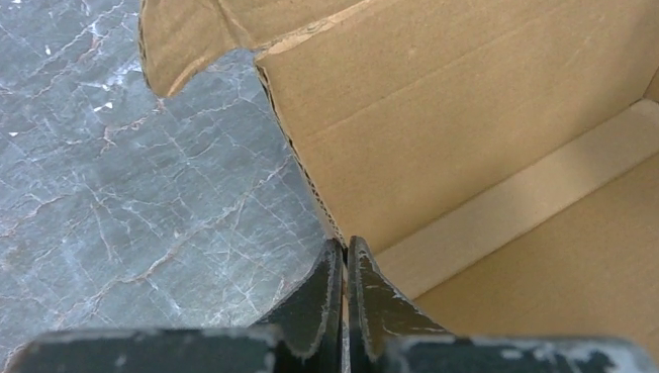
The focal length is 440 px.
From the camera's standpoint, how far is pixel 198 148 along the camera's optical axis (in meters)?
0.223

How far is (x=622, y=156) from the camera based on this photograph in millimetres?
222

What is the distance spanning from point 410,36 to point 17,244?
0.678ft

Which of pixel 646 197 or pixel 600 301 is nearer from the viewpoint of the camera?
pixel 600 301

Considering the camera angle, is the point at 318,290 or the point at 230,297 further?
the point at 230,297

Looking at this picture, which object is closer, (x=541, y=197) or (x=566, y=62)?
(x=566, y=62)

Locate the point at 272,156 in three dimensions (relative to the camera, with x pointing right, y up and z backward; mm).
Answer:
(-29, 15, -223)

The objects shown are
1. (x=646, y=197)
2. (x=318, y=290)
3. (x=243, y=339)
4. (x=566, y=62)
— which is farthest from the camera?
(x=646, y=197)

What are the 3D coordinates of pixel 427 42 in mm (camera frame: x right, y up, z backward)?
(28, 41, -124)

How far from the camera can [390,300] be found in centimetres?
9.1

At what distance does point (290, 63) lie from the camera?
0.109 metres

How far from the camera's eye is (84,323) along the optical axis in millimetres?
208

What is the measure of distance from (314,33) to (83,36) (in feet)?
0.596

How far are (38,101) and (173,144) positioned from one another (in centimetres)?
7.1

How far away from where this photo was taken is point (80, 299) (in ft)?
0.688

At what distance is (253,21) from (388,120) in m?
0.056

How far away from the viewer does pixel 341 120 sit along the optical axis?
0.130 meters

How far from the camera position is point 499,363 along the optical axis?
31mm

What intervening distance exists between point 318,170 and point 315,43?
1.81 inches

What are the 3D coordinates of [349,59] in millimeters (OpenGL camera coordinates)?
(5, 33, -115)

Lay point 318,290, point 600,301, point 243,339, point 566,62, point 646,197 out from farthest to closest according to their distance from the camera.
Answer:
1. point 646,197
2. point 600,301
3. point 566,62
4. point 318,290
5. point 243,339

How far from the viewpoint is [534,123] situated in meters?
0.187
